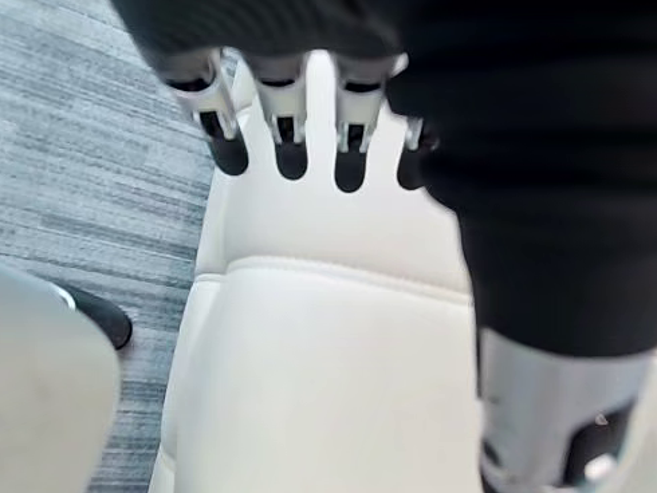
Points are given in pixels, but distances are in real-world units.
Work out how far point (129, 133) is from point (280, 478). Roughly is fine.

Around 53 centimeters, point to point.

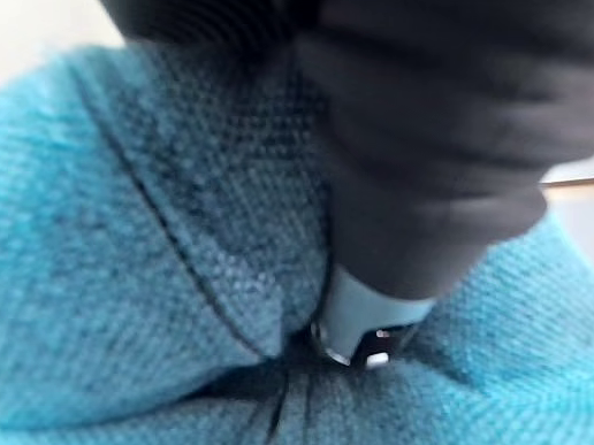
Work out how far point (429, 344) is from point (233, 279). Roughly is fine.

Around 5 centimeters, point to point.

